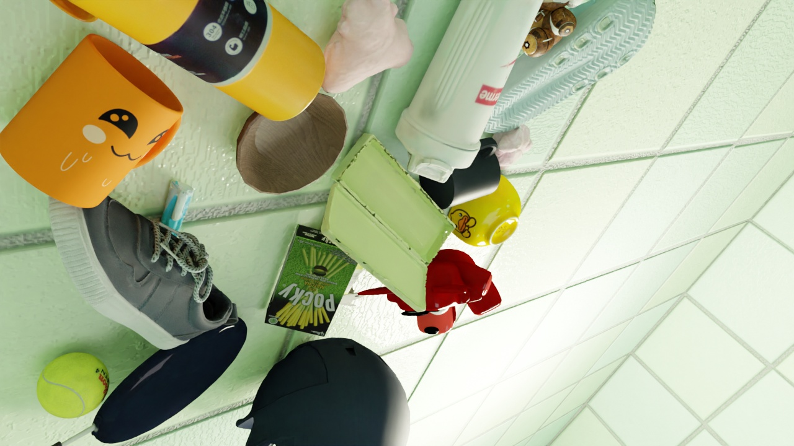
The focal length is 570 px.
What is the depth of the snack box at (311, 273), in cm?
70.6
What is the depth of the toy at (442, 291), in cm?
82.9
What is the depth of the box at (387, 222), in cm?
65.8
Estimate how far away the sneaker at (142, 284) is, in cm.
51.4
